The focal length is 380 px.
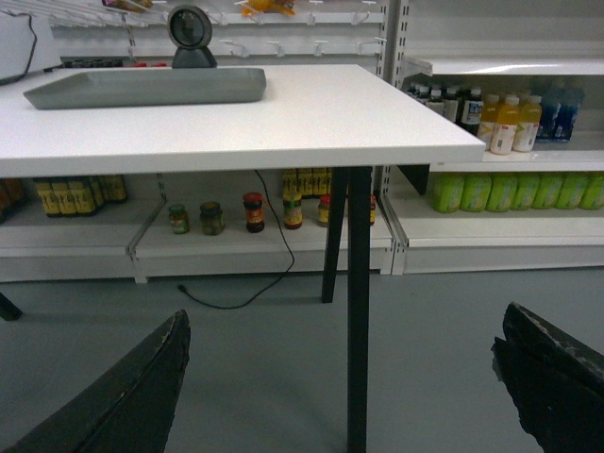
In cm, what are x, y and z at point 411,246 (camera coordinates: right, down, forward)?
(36.7, 5.4, 135.0)

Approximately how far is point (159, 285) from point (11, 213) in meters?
0.712

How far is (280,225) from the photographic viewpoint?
1428 mm

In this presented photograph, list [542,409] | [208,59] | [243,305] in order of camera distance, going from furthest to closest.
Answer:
[243,305], [208,59], [542,409]

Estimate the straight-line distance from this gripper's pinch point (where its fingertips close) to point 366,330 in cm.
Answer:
66.6

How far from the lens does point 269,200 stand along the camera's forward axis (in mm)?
1597

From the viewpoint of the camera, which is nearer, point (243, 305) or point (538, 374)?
point (538, 374)

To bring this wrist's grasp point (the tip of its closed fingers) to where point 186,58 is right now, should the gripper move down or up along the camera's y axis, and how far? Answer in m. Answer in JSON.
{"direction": "up", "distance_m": 0.410}

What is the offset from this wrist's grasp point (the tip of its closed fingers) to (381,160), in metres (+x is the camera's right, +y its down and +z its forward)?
(0.076, -0.106, 0.337)

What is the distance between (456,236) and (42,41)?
1.326 m

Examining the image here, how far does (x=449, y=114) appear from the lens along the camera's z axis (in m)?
1.307

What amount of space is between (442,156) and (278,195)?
1248 mm

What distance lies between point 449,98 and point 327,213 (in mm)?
581

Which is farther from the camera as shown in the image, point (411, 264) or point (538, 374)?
point (411, 264)

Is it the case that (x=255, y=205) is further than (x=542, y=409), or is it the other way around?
(x=255, y=205)

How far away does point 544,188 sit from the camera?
1.488 meters

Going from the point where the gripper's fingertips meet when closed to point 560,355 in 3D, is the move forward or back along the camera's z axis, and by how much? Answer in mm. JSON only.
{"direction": "back", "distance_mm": 22}

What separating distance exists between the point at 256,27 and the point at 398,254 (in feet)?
3.175

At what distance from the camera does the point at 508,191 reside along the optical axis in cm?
145.7

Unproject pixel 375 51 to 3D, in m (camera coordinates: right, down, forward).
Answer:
(0.248, -0.673, 1.398)

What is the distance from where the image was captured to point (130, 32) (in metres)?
1.333

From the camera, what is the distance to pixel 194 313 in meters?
1.258

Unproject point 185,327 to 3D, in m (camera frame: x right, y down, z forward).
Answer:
(-0.031, 0.024, 0.095)

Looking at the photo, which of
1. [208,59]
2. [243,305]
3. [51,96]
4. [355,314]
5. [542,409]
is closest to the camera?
[542,409]

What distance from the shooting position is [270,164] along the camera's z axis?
0.427 meters

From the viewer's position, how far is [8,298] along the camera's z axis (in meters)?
1.317

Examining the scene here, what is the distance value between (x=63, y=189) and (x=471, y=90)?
152.4cm
